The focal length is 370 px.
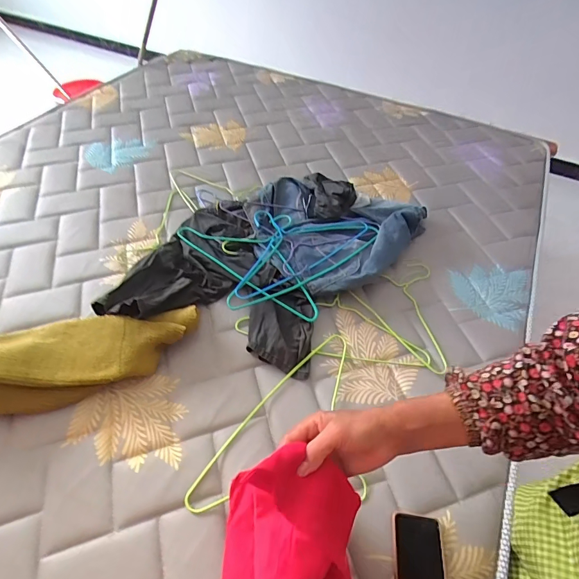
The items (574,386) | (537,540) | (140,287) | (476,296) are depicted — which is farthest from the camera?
(476,296)

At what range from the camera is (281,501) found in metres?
0.342

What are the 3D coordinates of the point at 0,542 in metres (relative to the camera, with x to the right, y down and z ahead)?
(-0.439, 0.385, 0.558)

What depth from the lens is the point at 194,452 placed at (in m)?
0.647

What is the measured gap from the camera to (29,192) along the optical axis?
1064 mm

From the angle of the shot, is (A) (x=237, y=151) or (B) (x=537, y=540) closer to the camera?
(B) (x=537, y=540)

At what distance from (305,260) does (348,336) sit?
207 millimetres

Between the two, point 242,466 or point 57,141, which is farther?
point 57,141

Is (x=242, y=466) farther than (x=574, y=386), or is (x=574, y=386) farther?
(x=242, y=466)

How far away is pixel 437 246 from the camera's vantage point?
102.4 centimetres

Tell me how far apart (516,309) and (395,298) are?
0.994 ft

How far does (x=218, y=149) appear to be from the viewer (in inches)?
48.53

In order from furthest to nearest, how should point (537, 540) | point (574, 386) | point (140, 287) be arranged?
point (140, 287) → point (537, 540) → point (574, 386)

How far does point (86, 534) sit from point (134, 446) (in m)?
0.136

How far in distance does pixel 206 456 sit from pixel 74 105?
135.8 centimetres

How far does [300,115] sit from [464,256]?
0.783 metres

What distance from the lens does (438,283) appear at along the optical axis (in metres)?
0.946

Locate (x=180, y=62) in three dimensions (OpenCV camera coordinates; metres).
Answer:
(-0.461, -0.962, 1.564)

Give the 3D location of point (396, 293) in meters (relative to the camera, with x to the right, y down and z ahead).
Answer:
(0.264, 0.010, 0.915)

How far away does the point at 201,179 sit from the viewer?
1.121 metres

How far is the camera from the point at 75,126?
130.3 centimetres

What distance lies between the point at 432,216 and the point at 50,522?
1.129 meters

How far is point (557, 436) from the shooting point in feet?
1.128
